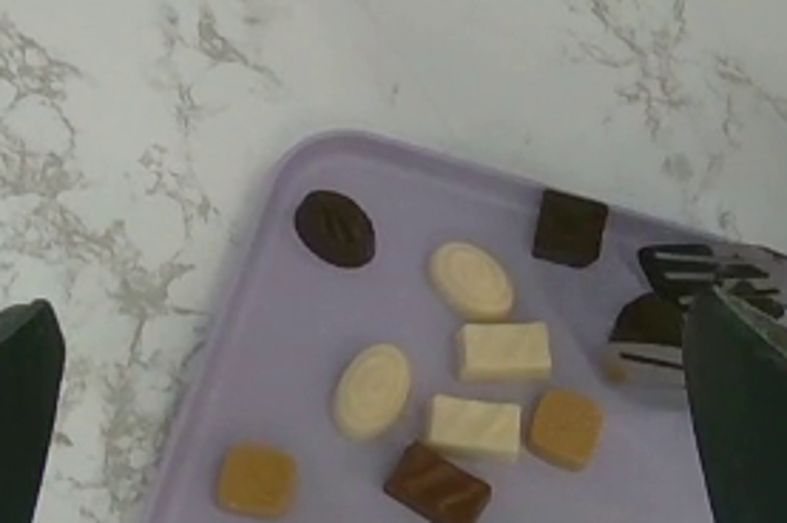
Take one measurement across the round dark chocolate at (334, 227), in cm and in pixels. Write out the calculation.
Real size ~ 3.7 cm
Endpoints: (304, 198), (369, 262)
Apparent size = sqrt((369 - 304)**2 + (262 - 198)**2) = 91 px
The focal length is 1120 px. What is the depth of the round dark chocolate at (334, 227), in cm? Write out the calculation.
Distance from the camera = focal length * real size / apparent size = 1120 * 3.7 / 91 = 45.5 cm
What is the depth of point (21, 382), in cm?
13.2
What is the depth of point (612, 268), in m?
0.462
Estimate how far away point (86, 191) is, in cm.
45.7
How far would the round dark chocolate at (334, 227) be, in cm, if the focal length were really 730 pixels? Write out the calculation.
Distance from the camera = focal length * real size / apparent size = 730 * 3.7 / 91 = 29.7 cm
